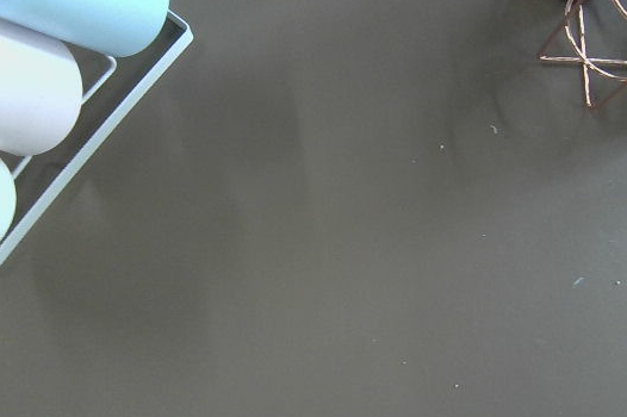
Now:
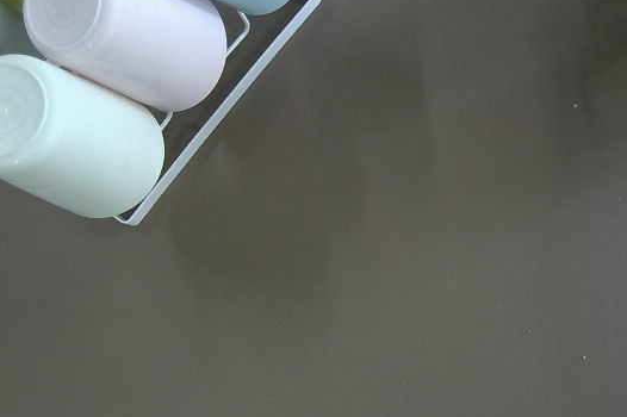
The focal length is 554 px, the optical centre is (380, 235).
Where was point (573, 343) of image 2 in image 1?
[444, 372]
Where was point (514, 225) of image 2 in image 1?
[387, 261]
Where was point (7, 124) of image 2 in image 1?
out of view
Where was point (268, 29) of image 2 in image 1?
[134, 68]
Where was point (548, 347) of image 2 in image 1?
[421, 377]
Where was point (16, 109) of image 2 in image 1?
out of view
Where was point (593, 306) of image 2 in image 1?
[461, 336]
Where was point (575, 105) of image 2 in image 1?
[441, 146]
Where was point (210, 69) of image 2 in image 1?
[65, 114]
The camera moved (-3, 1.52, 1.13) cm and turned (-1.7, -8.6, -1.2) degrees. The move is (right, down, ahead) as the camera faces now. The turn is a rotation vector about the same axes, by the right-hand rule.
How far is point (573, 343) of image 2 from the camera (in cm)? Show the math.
Same point in image 1: (444, 372)
Lens distortion: small
With the camera's turn undone = (444, 372) rotated by (1.7, 8.6, 1.2) degrees = (527, 361)
Disparity in x = 527 - 573 = -46 px
Pixels from centre = 527 - 380 = 147 px
Depth = (focal length × move right - pixels from centre × move ahead) / disparity = (554 × (-3) - 147 × 1.13) / (-46) = (-1662 - 166.11) / (-46) = -1828.11 / (-46) = 39.7 cm
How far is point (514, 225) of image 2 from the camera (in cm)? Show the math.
Same point in image 1: (387, 261)
Lens distortion: small
With the camera's turn undone = (387, 261) rotated by (1.7, 8.6, 1.2) degrees = (471, 246)
Disparity in x = 471 - 514 = -43 px
Pixels from centre = 471 - 380 = 91 px
Depth = (focal length × move right - pixels from centre × move ahead) / disparity = (554 × (-3) - 91 × 1.13) / (-43) = (-1662 - 102.83) / (-43) = -1764.83 / (-43) = 41.0 cm
